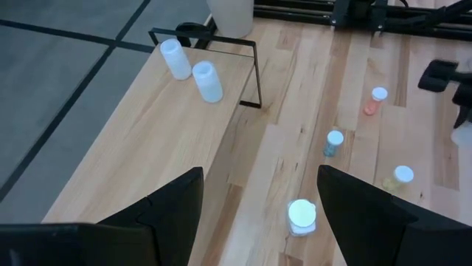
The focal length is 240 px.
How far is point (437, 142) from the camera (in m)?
0.449
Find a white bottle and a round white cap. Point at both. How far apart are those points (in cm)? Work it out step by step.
White bottle: pixel (171, 48), depth ≈ 36.1 cm
Round white cap: pixel (302, 209), depth ≈ 34.7 cm
Offset in the image plane ≈ 30.9 cm
Depth offset = 36.1 - 34.7 = 1.4 cm
Straight-line distance = sqrt(offset in the image plane^2 + depth offset^2) = sqrt(30.9^2 + 1.4^2) = 30.9 cm
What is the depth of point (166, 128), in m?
0.368
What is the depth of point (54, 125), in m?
1.627
